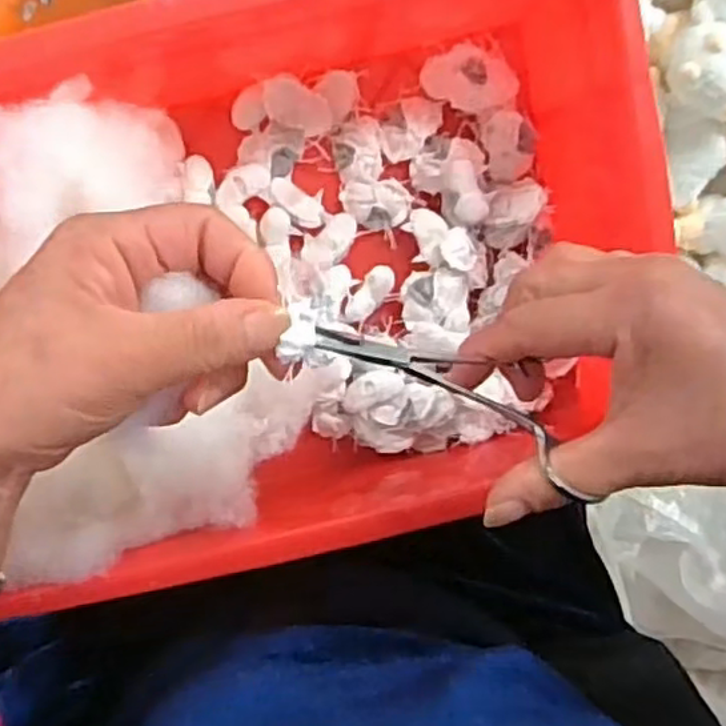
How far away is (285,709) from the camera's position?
32.5cm

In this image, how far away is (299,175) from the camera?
444 millimetres

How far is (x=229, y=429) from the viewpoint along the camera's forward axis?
1.246 ft

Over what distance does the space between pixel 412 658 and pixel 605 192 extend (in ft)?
0.81

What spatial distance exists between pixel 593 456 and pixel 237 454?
16.5cm

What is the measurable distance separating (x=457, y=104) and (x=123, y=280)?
0.25 m

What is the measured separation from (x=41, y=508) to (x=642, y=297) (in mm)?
260

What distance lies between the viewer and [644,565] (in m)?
0.81

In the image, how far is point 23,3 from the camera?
0.55 metres

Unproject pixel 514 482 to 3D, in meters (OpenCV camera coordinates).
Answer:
(0.055, 0.045, 0.302)

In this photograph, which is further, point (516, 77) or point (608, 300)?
point (516, 77)

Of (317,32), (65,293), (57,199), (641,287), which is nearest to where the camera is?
(65,293)

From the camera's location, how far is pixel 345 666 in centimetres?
38.1

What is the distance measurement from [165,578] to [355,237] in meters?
0.20

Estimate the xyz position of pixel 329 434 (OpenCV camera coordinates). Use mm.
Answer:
(-19, 41, 452)

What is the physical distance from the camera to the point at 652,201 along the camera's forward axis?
383 mm

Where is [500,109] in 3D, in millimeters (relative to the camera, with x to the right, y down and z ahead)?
(69, -129, 445)

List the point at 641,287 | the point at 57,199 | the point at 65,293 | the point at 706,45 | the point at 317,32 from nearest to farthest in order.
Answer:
1. the point at 65,293
2. the point at 641,287
3. the point at 57,199
4. the point at 317,32
5. the point at 706,45

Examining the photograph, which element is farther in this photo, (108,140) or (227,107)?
(227,107)

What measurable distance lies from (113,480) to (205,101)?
0.21 metres

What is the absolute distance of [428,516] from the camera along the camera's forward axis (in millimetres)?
377

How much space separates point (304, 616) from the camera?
44.1cm

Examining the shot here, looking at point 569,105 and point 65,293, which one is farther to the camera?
point 569,105
